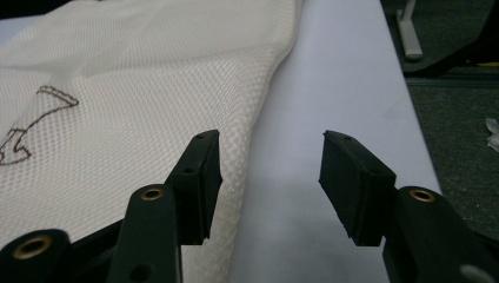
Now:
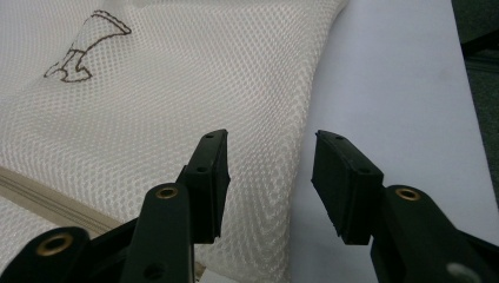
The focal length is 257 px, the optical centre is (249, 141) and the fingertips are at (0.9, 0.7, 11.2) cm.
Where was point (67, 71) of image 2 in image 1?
[4, 153]
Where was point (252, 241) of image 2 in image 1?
out of view
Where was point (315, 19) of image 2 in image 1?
[248, 74]
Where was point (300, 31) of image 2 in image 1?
[235, 87]
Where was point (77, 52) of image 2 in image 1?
[17, 131]
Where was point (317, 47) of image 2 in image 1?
[252, 99]
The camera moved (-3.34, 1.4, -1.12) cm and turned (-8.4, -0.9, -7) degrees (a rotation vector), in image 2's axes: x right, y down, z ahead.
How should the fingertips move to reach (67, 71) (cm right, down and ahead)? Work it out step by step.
In image 1: (4, 153)
Lens distortion: small
Without the rotation = (4, 153) rotated by (8.4, 0.9, 7) degrees = (11, 86)
Shift in x = 11 − 67 = -56 px
Pixels from centre = 11 − 249 = -238 px
Depth = (focal length × move right − pixels from centre × move ahead) ÷ shift = (257 × (-3.34) − (-238) × (-1.12)) ÷ (-56) = (-858.38 − 266.56) ÷ (-56) = -1124.94 ÷ (-56) = 20.1 cm
Right of the camera = (x − centre x) × depth ÷ focal length = (67 − 249) × 20.1 ÷ 257 = -14.2 cm
Down from the camera = (y − centre y) × depth ÷ focal length = (71 − 141) × 20.1 ÷ 257 = -5.5 cm
Offset = (right, down, depth) − fingertips = (-14.2, -5.5, 20.1) − (0.9, 0.7, 11.2) = (-15.1, -6.2, 8.9) cm
Would closing now pinch that exact spot? no
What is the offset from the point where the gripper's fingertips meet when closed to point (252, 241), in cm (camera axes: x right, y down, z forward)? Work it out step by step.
In image 1: out of view, so can't triangulate
Depth ≈ 9.8 cm
Right of the camera = (x − centre x) × depth ÷ focal length = (252 − 249) × 9.8 ÷ 257 = 0.1 cm
Down from the camera = (y − centre y) × depth ÷ focal length = (241 − 141) × 9.8 ÷ 257 = 3.8 cm
Offset = (right, down, depth) − fingertips = (0.1, 3.8, 9.8) − (0.9, 0.7, 11.2) = (-0.8, 3.1, -1.4) cm
Would closing now pinch that exact spot? no
